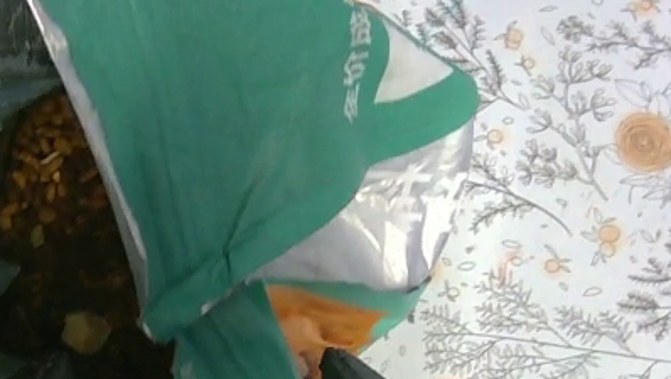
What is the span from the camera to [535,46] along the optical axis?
0.522 metres

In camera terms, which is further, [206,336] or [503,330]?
[503,330]

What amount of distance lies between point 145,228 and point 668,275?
44.2 centimetres

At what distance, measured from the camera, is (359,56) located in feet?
0.558

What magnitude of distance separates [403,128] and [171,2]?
0.265ft

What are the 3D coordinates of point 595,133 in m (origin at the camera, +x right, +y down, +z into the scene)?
(0.163, -0.034, 0.514)

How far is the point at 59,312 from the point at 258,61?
0.131 m

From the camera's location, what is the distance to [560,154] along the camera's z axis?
1.664ft

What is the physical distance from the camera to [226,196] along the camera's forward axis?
0.145 meters

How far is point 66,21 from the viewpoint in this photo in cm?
11.3

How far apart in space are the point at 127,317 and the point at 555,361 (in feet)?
1.062

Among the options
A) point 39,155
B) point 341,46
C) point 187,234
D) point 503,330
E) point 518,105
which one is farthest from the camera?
point 518,105

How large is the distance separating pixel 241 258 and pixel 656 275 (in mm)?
417

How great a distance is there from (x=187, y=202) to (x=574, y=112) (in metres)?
0.419

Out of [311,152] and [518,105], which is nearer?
[311,152]

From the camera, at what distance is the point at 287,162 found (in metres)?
0.154

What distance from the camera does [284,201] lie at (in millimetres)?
154

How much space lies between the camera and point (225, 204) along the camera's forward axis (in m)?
0.145

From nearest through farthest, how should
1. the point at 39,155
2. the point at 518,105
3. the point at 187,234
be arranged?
the point at 187,234 → the point at 39,155 → the point at 518,105

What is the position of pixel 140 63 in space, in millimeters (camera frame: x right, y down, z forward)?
(-34, -22, 126)

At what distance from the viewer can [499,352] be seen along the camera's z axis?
1.546 ft

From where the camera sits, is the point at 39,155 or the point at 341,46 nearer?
the point at 341,46

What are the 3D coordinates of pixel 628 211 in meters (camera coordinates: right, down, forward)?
(0.182, 0.016, 0.506)
